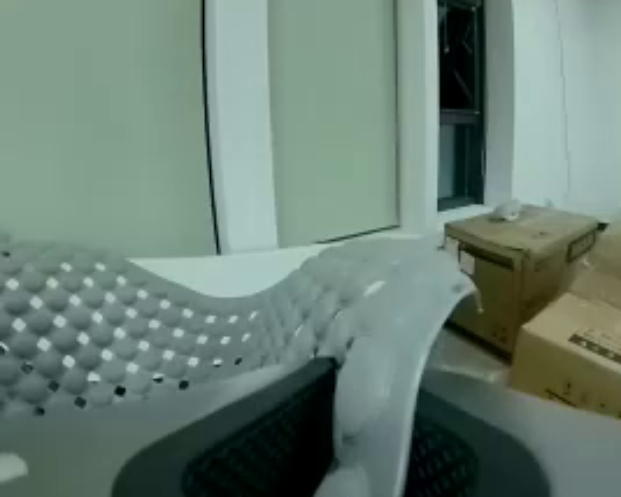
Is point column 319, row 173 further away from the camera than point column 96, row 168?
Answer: yep
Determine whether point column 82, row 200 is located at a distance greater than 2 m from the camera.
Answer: nope
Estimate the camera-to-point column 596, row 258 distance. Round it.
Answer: 0.9 m
